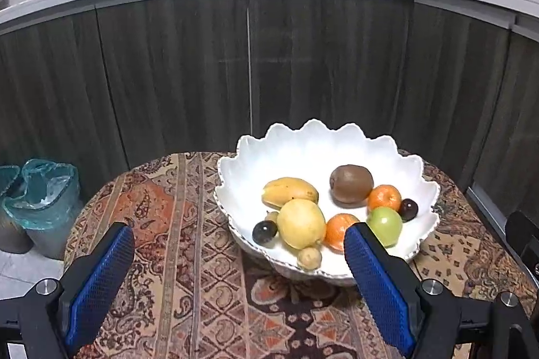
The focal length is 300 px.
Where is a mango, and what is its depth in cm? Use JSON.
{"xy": [290, 191], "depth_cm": 37.8}
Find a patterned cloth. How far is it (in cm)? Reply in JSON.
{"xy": [213, 312], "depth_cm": 27.5}
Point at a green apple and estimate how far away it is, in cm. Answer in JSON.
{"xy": [385, 226], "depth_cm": 30.8}
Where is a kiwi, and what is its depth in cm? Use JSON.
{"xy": [351, 184], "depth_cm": 36.9}
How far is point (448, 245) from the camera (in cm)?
31.1
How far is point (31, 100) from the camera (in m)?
0.804
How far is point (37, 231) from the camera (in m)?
0.768
